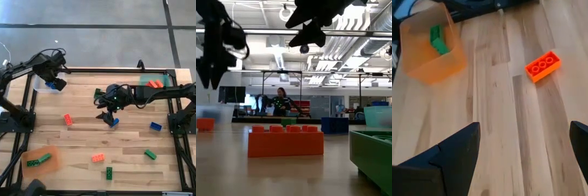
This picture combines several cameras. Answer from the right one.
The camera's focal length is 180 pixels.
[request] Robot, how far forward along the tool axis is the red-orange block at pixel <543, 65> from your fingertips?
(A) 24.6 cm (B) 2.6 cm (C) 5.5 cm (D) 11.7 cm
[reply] (A) 24.6 cm
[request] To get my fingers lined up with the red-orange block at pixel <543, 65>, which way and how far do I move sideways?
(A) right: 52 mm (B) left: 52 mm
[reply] (A) right: 52 mm
